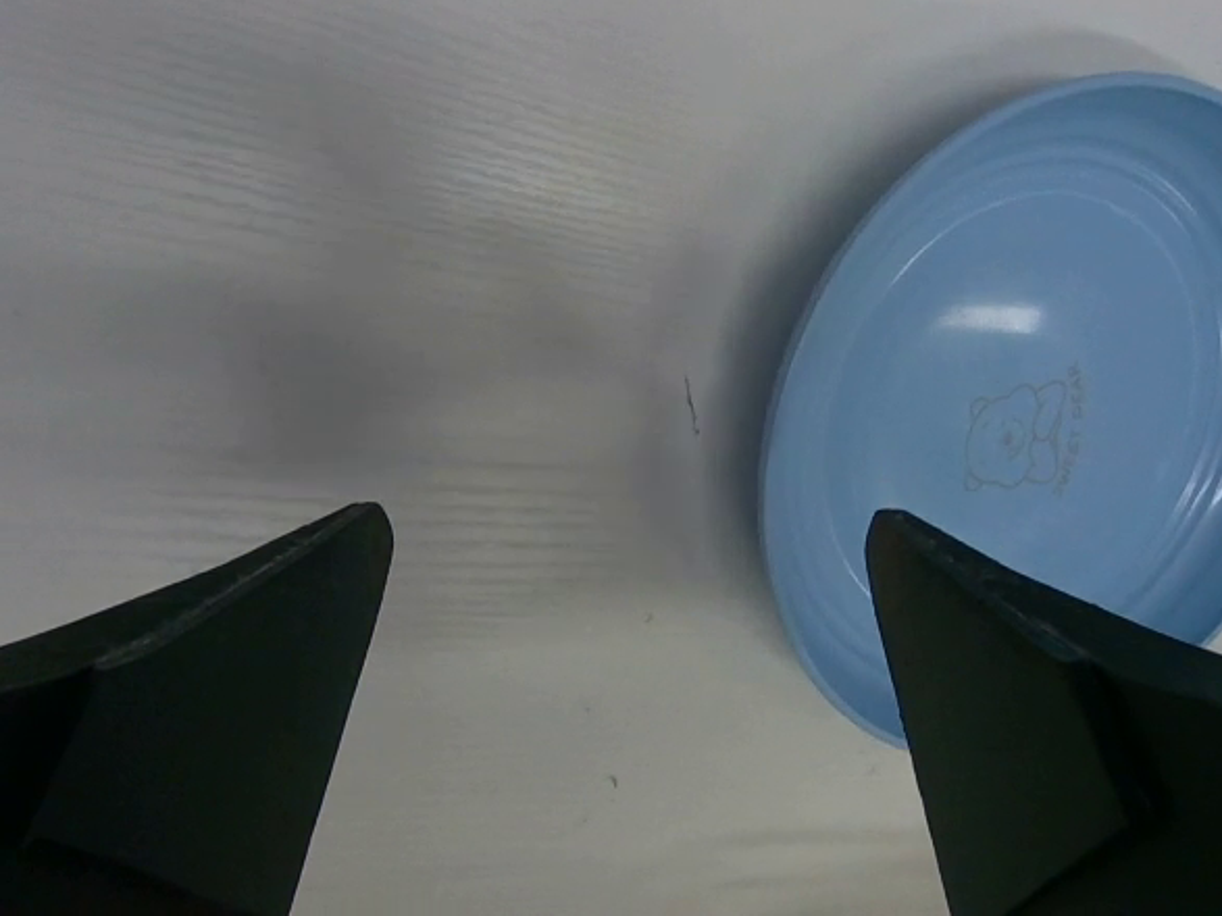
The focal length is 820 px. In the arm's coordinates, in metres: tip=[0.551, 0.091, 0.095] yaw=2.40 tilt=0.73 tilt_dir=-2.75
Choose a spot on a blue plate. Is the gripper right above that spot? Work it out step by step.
Blue plate: at (1062, 352)
Where the gripper would land: (549, 442)
Error right in the picture: about 0.156 m
Error up in the picture: about 0.018 m
Picture right, in the arm's axes = (cos(yaw), sin(yaw)) = (cos(2.40), sin(2.40)) = (-0.737, 0.675)
Picture up, in the arm's axes = (-sin(yaw), cos(yaw)) = (-0.675, -0.737)
Move = error right * picture right + error up * picture up = 0.156 * (-0.737, 0.675) + 0.018 * (-0.675, -0.737) = (-0.127, 0.092) m
Goal = tip + move = (0.551, 0.091) + (-0.127, 0.092) = (0.424, 0.183) m
Length of the move = sqrt((-0.127)^2 + 0.092^2) = 0.157 m
Lined up (within 0.02 m)? 0.157 >= 0.02, so no
